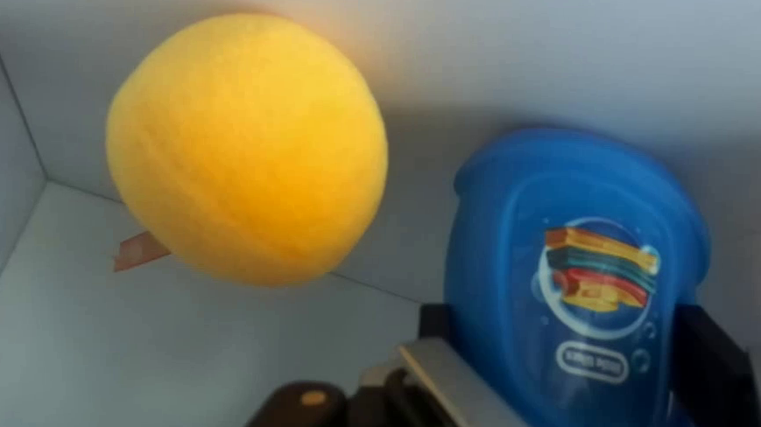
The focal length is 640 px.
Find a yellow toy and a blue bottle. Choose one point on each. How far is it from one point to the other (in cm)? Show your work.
Yellow toy: pixel (247, 150), depth ≈ 13.5 cm
Blue bottle: pixel (564, 195), depth ≈ 15.3 cm
Gap in the image plane ≈ 7.0 cm
Depth gap = 15.3 − 13.5 = 1.8 cm
Distance = √(gap in the image plane² + depth gap²) = √(7.0² + 1.8²) = 7.2 cm
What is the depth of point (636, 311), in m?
0.145
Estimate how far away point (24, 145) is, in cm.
25.8
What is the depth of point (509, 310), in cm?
14.1
